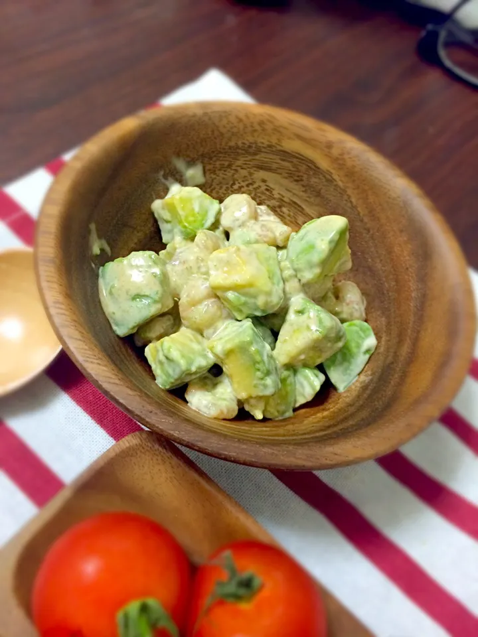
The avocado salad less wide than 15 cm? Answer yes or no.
Yes.
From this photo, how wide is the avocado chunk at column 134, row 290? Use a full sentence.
The estimated width of the avocado chunk at column 134, row 290 is 2.3 cm.
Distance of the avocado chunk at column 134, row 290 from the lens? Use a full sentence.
Relative to the camera, the avocado chunk at column 134, row 290 sits at a depth of 24.5 cm.
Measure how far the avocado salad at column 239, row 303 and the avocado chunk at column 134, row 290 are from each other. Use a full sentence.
Between the avocado salad at column 239, row 303 and the avocado chunk at column 134, row 290, the distance is 3.1 cm.
